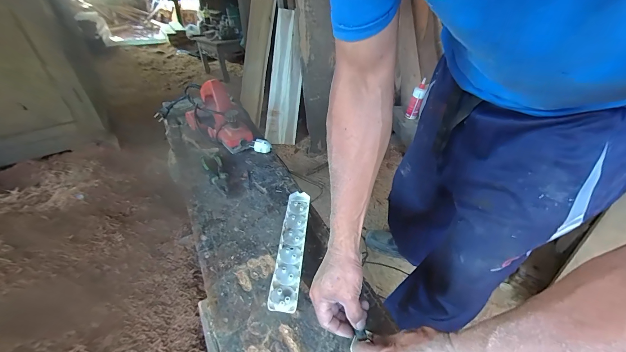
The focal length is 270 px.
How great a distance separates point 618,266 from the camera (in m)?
0.221

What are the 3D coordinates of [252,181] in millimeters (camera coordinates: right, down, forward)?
(-153, 13, 693)

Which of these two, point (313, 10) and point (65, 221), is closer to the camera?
point (65, 221)

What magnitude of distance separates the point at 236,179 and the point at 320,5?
1.139 meters

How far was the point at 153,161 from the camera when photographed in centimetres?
146.5

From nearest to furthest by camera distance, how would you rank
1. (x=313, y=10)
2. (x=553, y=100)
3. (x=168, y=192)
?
(x=553, y=100)
(x=168, y=192)
(x=313, y=10)

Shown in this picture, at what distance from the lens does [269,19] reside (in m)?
1.534

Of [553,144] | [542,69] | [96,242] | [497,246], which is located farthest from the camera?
[96,242]

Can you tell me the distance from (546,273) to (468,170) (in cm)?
74.3

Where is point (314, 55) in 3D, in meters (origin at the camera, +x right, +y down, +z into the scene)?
(0.011, -0.642, 1.459)

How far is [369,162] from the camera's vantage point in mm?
377

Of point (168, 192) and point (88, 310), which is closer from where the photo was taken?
point (88, 310)

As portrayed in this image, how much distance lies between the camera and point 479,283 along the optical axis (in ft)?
1.684

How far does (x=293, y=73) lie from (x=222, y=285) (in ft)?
4.328

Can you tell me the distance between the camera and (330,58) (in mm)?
1491

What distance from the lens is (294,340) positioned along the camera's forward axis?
41.2 cm

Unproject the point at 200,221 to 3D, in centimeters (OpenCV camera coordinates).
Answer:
(-24.1, 9.8, 58.6)

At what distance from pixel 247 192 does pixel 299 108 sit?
108.7 cm

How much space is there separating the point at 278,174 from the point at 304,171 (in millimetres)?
835

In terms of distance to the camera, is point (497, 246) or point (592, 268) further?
point (497, 246)

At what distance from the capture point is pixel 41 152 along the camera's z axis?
1.385 m

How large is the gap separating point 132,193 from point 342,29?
119.6 centimetres

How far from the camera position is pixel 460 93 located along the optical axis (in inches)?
18.71
